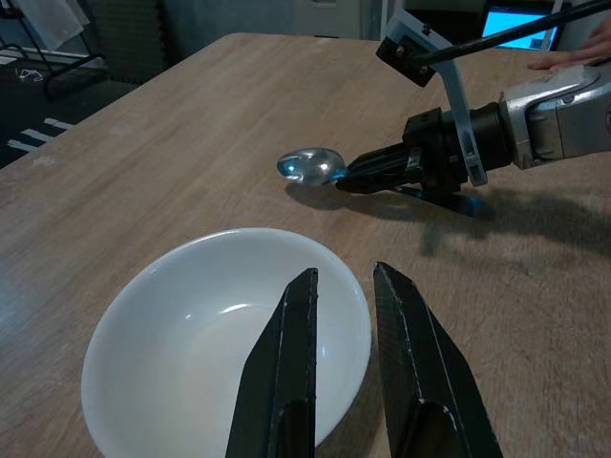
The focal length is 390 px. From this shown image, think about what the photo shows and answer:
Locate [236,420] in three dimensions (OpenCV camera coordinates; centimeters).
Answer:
(-1.3, 3.3, 6.6)

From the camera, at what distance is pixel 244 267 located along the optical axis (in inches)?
10.06

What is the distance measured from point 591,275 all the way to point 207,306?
0.850ft

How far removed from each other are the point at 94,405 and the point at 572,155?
12.19 inches

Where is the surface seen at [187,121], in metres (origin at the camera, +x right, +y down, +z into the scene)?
(-0.155, -0.136, 0.491)

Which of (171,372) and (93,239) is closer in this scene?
(171,372)

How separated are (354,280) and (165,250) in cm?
16.9

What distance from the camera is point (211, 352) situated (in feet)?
0.780

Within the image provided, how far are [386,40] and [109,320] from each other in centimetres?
24.3

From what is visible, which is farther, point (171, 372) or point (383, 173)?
point (383, 173)

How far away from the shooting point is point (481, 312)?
0.825ft

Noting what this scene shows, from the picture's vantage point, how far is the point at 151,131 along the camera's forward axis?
47.9cm

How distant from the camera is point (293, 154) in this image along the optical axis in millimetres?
349

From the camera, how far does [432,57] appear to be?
22.4 cm

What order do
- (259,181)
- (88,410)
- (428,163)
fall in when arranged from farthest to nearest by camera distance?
(259,181) → (428,163) → (88,410)

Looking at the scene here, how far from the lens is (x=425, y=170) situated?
27.9cm

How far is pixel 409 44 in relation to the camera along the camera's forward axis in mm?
251

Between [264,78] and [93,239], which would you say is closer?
[93,239]

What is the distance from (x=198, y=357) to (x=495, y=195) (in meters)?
0.271

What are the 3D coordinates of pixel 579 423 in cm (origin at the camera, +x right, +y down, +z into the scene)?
(13.7, 9.9, 19.8)

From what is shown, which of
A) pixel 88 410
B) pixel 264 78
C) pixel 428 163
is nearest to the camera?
pixel 88 410

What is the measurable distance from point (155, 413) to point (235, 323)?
0.069m

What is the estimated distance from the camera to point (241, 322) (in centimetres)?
24.9
